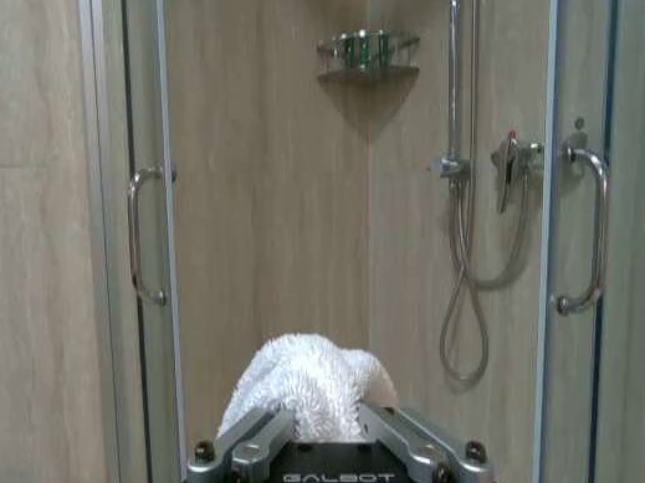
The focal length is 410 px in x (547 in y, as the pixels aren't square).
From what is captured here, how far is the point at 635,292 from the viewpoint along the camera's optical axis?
0.808 m

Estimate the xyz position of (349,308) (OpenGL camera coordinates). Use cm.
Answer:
(9.6, -17.5, -140.1)

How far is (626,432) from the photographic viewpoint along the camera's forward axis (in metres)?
0.813

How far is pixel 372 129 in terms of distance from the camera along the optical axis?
1.411 meters

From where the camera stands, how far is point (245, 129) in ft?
3.838

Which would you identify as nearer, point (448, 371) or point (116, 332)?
point (116, 332)

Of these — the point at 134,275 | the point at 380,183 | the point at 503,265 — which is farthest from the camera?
the point at 380,183

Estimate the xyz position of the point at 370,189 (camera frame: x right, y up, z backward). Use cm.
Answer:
(17.0, 13.5, -142.5)

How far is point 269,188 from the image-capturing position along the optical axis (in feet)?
4.000

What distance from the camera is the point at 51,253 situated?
89.6cm

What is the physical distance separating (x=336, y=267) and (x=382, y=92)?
463mm

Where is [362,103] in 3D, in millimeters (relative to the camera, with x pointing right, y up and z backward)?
(137, 352, -1404)

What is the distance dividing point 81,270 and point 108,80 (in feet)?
1.114

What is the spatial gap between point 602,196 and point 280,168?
0.892m

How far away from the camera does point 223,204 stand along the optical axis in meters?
1.136

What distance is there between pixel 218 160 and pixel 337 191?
0.417 m

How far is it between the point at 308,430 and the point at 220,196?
102.8cm

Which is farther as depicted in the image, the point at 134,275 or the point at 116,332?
the point at 116,332

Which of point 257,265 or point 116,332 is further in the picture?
point 257,265

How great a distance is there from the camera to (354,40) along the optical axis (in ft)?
4.232

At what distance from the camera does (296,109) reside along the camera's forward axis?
1263 millimetres

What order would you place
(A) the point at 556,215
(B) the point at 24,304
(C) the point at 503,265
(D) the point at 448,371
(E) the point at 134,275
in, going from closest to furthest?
(A) the point at 556,215, (E) the point at 134,275, (B) the point at 24,304, (C) the point at 503,265, (D) the point at 448,371

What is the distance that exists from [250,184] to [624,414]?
0.969m
